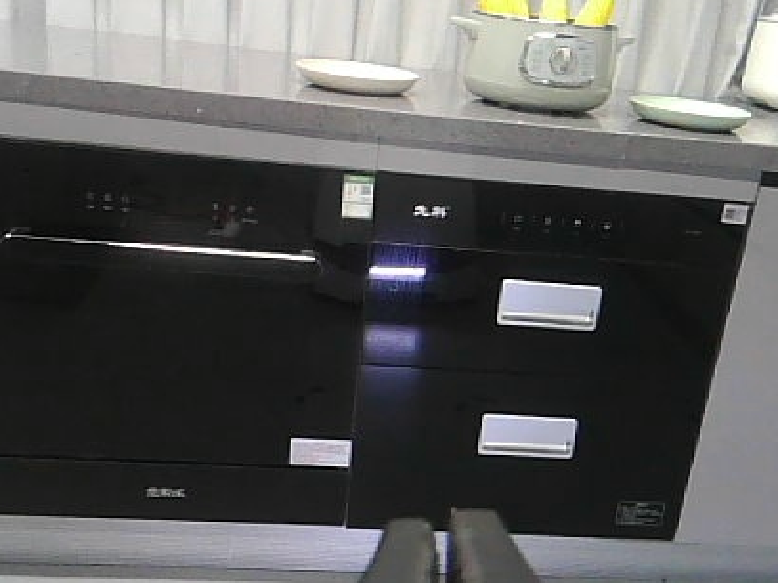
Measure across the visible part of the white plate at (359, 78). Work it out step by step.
Real size: about 18.3 cm
Endpoints: (296, 70), (414, 85)
Apparent size = sqrt((414 - 296)^2 + (85 - 70)^2) = 119 px
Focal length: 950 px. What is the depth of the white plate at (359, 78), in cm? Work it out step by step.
Depth = focal length * real size / apparent size = 950 * 18.3 / 119 = 146.1 cm
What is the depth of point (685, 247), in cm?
150.2
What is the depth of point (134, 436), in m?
1.510
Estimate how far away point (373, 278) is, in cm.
145.9
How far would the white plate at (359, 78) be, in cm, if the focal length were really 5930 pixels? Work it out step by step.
Depth = focal length * real size / apparent size = 5930 * 18.3 / 119 = 911.9 cm
